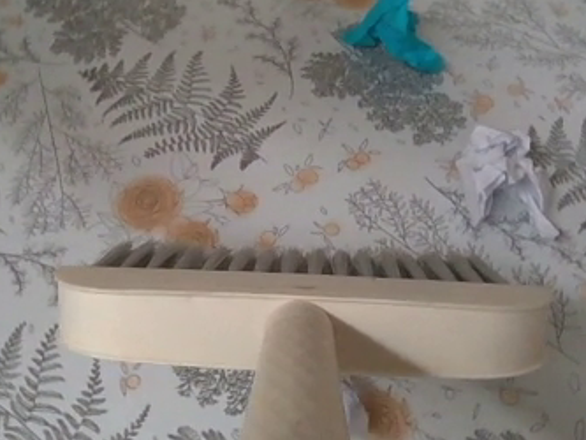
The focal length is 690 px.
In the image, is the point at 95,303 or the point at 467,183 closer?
the point at 95,303

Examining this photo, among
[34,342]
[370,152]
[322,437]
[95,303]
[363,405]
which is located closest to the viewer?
[322,437]

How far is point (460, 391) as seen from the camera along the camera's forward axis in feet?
1.12

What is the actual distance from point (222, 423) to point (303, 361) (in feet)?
0.69

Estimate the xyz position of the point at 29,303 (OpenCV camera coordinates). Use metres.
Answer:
(-0.148, 0.047, 0.380)

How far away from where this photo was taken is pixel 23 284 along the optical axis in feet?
1.27

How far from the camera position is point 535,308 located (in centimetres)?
20.1

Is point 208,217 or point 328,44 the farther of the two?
point 328,44

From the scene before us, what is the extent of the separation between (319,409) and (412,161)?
33.3 cm

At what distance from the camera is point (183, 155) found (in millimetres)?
442

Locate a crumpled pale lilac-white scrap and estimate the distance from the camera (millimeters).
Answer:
[504,180], 387 millimeters

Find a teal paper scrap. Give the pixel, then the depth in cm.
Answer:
[395, 30], 43.5 cm

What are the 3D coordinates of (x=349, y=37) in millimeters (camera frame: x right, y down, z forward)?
(40, -130, 492)

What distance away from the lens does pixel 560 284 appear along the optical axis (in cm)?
37.8

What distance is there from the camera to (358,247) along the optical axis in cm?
39.6

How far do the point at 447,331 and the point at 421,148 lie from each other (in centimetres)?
25.5

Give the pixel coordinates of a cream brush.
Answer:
(301, 319)

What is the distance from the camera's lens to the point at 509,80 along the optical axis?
473 mm

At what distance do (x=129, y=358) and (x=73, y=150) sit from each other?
277 mm

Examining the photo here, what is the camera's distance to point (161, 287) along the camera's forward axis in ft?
0.66
